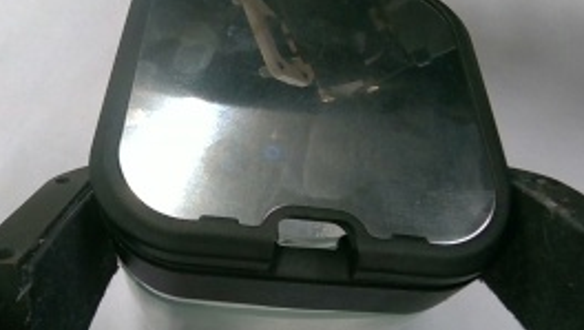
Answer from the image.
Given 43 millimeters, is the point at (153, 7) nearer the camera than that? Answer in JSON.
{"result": false}
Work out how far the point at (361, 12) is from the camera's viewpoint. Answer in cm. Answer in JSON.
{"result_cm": 9.6}
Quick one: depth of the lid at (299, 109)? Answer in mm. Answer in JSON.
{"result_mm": 81}
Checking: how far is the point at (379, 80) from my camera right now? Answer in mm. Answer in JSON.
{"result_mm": 88}
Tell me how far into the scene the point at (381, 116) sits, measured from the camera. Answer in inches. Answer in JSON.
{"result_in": 3.3}
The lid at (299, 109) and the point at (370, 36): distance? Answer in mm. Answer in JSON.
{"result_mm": 23}
